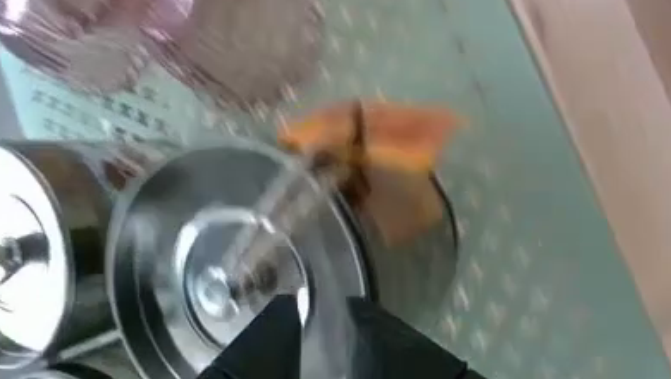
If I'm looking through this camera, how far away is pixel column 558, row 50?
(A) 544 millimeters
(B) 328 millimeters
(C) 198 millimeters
(B) 328 millimeters
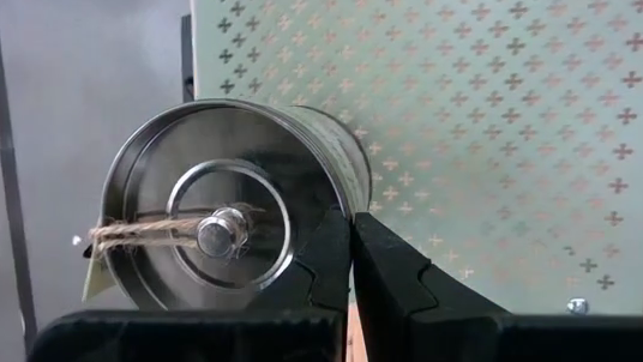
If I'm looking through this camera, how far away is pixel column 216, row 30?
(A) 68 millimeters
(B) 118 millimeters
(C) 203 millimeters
(C) 203 millimeters
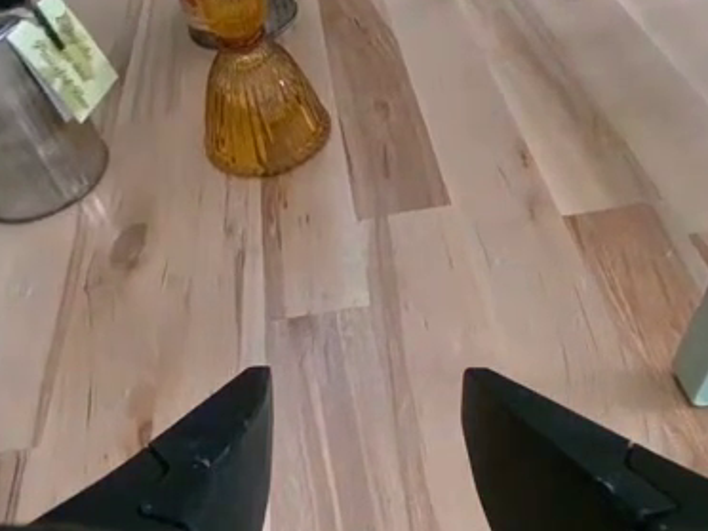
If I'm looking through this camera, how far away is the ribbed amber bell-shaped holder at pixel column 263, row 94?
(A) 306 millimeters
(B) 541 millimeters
(A) 306 millimeters
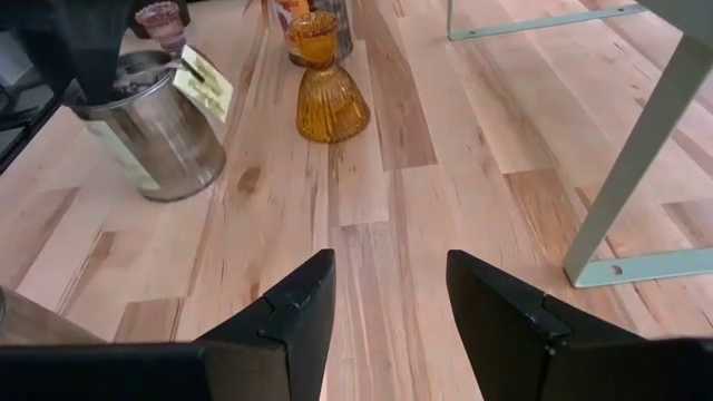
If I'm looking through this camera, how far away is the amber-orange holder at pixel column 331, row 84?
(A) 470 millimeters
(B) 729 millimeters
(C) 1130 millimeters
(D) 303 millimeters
(D) 303 millimeters
